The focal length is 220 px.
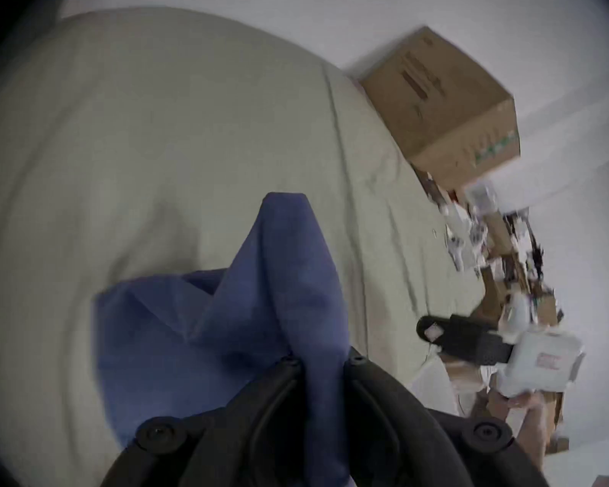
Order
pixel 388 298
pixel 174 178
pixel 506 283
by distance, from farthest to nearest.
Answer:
1. pixel 506 283
2. pixel 388 298
3. pixel 174 178

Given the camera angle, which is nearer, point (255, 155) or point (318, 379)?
point (318, 379)

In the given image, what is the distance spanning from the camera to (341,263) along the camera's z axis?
292 mm

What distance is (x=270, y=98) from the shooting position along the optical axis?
368 mm

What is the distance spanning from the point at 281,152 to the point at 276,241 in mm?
243

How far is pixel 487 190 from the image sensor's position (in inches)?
38.75

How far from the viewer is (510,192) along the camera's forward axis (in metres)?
1.540

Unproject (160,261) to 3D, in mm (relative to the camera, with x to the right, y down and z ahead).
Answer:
(-129, 14, 168)

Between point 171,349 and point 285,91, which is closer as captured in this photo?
point 171,349

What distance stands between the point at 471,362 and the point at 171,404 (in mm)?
291

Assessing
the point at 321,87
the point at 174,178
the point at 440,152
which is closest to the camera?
the point at 174,178

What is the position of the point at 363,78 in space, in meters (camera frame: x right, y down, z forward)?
(0.284, -0.873, 0.898)

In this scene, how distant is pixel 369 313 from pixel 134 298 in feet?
0.910

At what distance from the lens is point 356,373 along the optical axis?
78mm

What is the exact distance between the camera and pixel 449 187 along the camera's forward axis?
94.9cm

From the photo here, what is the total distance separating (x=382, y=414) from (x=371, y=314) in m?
0.249

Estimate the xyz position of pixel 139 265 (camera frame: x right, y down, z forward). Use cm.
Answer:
(-14.4, 1.7, 15.5)

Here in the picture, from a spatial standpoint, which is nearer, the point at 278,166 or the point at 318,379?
the point at 318,379

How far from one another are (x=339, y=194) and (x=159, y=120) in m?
0.296

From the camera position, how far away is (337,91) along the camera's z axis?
2.013ft

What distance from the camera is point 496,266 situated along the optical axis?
41.94 inches

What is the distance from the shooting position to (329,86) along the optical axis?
59.6 cm

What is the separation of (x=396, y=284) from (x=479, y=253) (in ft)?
2.282
